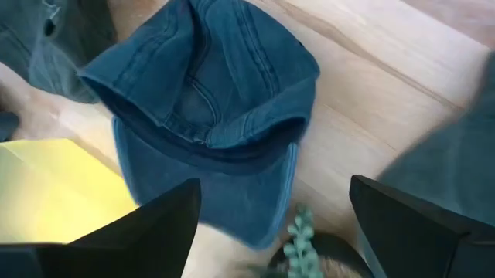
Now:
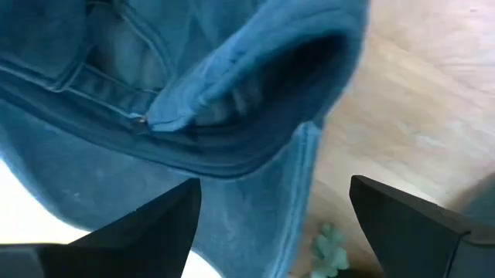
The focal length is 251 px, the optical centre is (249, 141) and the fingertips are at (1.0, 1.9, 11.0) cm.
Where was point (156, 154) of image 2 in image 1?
[202, 162]
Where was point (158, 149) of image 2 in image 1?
[203, 160]
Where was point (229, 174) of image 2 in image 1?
[246, 174]
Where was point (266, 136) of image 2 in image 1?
[270, 152]
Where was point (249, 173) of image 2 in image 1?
[258, 172]
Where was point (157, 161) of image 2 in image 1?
[202, 167]
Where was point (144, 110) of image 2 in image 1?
[203, 137]
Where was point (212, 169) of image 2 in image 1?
[236, 172]
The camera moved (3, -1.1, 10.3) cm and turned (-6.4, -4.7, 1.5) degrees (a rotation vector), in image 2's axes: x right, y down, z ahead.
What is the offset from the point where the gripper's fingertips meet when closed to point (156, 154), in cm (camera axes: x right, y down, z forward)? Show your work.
Same point in image 1: (202, 162)
Lens distortion: small
With the camera's turn undone = (202, 162) rotated by (6.4, 4.7, -1.5) degrees = (223, 135)
Parallax in x = 223 - 156 = 67 px
Pixels from centre = 223 - 249 = -26 px
Depth = (focal length × move right - pixels from centre × move ahead) / parallax = (251 × 3 - (-26) × 10.3) / 67 = (753 - (-267.8)) / 67 = 1020.8 / 67 = 15.2 cm
Right of the camera = (x - centre x) × depth / focal length = (156 - 249) × 15.2 / 251 = -5.6 cm
Down from the camera = (y - centre y) × depth / focal length = (154 - 141) × 15.2 / 251 = 0.8 cm
Offset = (right, down, depth) - fingertips = (-5.6, 0.8, 15.2) - (1.0, 1.9, 11.0) = (-6.6, -1.1, 4.2) cm
Would closing now pinch that exact spot? no
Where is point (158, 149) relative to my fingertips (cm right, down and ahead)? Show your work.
Same point in image 1: (203, 160)
Lens distortion: small
With the camera's turn undone = (203, 160) rotated by (6.4, 4.7, -1.5) degrees = (224, 133)
Parallax in x = 224 - 158 = 66 px
Pixels from centre = 224 - 249 = -25 px
Depth = (focal length × move right - pixels from centre × move ahead) / parallax = (251 × 3 - (-25) × 10.3) / 66 = (753 - (-257.5)) / 66 = 1010.5 / 66 = 15.3 cm
Right of the camera = (x - centre x) × depth / focal length = (158 - 249) × 15.3 / 251 = -5.5 cm
Down from the camera = (y - centre y) × depth / focal length = (149 - 141) × 15.3 / 251 = 0.5 cm
Offset = (right, down, depth) - fingertips = (-5.5, 0.5, 15.3) - (1.0, 1.9, 11.0) = (-6.5, -1.4, 4.3) cm
Would closing now pinch that exact spot? no
